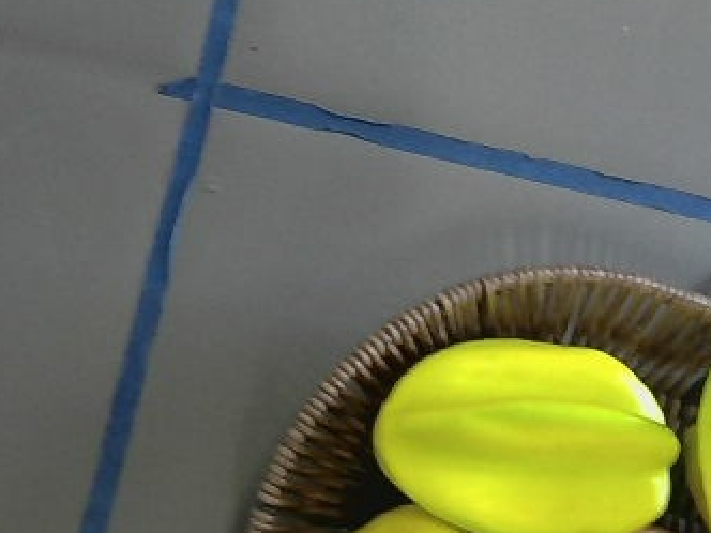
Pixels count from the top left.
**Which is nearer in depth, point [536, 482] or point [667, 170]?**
I'd say point [536, 482].

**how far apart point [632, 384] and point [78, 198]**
They're about 21.6 cm apart.

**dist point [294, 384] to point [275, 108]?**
Roughly 10.9 cm.

